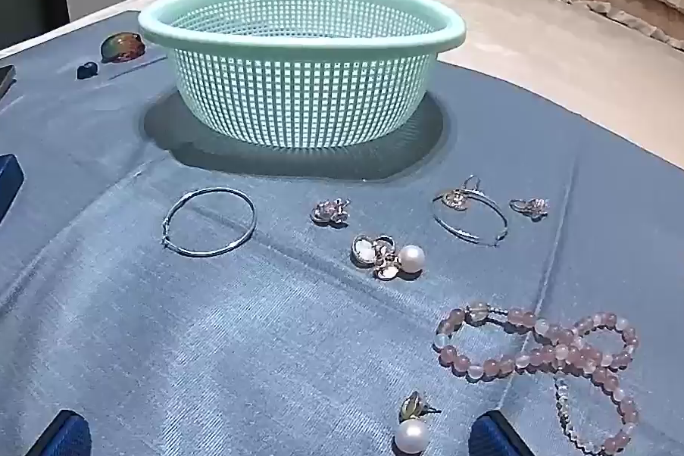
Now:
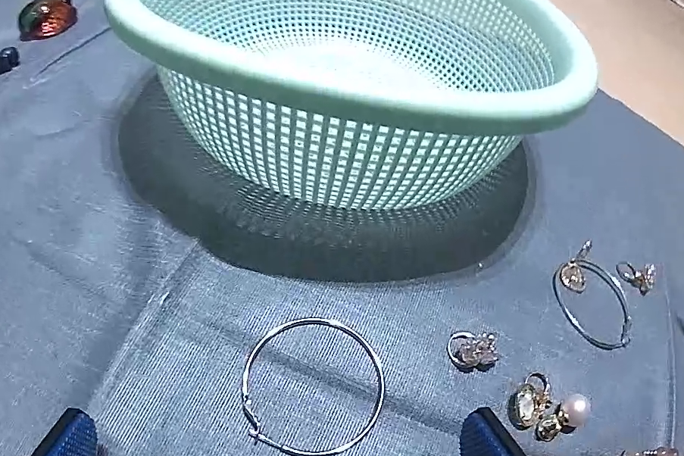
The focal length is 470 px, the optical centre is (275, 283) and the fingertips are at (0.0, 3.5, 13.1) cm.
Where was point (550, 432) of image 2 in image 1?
[387, 275]
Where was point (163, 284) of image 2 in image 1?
[139, 168]
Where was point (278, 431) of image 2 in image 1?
[178, 241]
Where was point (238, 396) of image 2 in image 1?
[161, 222]
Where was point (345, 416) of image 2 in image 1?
[224, 239]
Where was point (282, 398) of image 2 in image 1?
[188, 225]
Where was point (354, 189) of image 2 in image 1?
[275, 122]
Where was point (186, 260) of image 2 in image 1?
[158, 159]
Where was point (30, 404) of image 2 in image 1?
[43, 230]
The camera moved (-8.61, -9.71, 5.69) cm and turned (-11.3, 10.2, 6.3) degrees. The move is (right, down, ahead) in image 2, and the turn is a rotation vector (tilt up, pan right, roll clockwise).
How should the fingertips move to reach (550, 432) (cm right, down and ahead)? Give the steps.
In image 1: (387, 275)
Lens distortion: too large to triangulate
Estimated depth ~ 13.6 cm
Right of the camera ~ 9.5 cm
Down from the camera ~ 5.2 cm
From the fingertips = (right, down, depth) - fingertips = (9.5, 5.2, 13.6) - (0.0, 3.5, 13.1) = (9.5, 1.7, 0.5) cm
Between the fingers? no
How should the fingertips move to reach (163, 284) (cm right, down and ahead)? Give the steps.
In image 1: (139, 168)
Lens distortion: small
Without the rotation = (139, 168) rotated by (11.3, -10.2, -6.3) degrees = (9, 73)
Shift in y = 73 - 284 = -211 px
Pixels from centre = 73 - 283 = -210 px
Depth = (focal length * move down - pixels from centre * move ahead) / shift = (470 * (-9.71) - (-210) * 5.69) / (-211) = (-4563.7 - (-1194.9)) / (-211) = -3368.8 / (-211) = 16.0 cm
Right of the camera = (x - centre x) * depth / focal length = (163 - 275) * 16.0 / 470 = -3.8 cm
Down from the camera = (y - centre y) * depth / focal length = (284 - 283) * 16.0 / 470 = 0.0 cm
From the fingertips = (right, down, depth) - fingertips = (-3.8, 0.0, 16.0) - (0.0, 3.5, 13.1) = (-3.8, -3.5, 2.9) cm
Between the fingers? no
